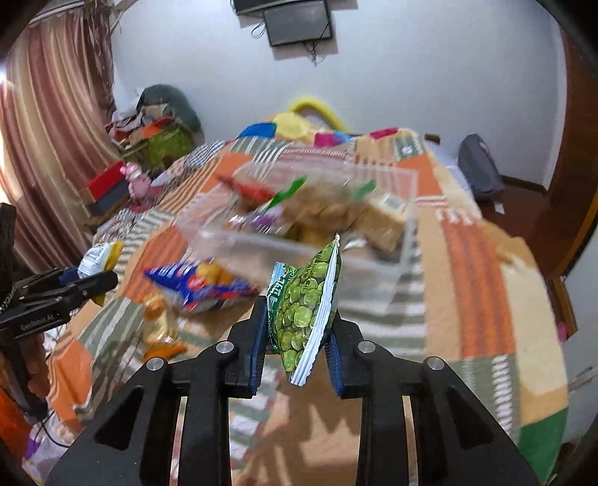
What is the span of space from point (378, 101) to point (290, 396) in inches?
61.50

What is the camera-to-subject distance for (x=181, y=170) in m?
1.054

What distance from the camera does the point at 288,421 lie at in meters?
0.140

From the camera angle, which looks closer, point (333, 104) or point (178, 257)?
point (178, 257)

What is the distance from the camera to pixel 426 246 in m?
0.235

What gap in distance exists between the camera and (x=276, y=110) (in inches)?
54.66

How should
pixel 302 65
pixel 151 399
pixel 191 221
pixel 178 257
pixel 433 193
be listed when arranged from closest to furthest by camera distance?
pixel 151 399 < pixel 191 221 < pixel 178 257 < pixel 433 193 < pixel 302 65

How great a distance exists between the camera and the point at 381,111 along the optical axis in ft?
4.007

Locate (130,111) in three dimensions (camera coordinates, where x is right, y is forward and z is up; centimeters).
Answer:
(-127.0, 124.2, 108.2)

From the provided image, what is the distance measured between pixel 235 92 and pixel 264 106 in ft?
0.802

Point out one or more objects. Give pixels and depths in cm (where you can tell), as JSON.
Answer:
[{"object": "patchwork bedspread", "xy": [482, 269], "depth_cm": 18.5}, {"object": "clear plastic bin", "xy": [409, 209]}, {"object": "blue snack bag", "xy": [198, 286], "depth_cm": 19.1}, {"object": "green pea packet", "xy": [305, 310], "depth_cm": 9.0}]

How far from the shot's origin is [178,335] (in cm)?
21.5

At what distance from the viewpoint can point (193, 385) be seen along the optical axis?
0.186 ft

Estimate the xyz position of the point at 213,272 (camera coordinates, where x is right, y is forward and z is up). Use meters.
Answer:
(-0.074, 0.210, -0.023)

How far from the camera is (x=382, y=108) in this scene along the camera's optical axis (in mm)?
1202

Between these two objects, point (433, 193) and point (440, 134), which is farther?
point (440, 134)

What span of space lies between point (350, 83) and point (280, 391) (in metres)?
1.549

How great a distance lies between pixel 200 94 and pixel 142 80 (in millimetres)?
663
